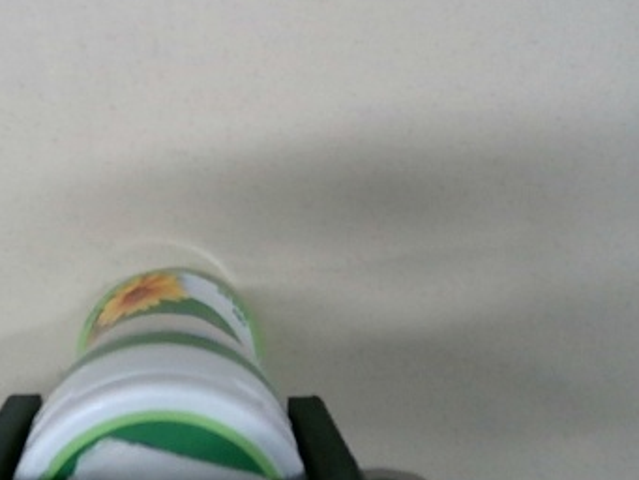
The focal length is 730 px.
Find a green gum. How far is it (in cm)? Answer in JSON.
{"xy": [160, 460], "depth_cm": 12.0}
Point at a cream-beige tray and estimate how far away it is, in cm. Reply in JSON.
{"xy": [508, 96], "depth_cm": 19.8}
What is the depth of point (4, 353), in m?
0.206
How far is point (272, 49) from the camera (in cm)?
19.7
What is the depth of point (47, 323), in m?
0.205
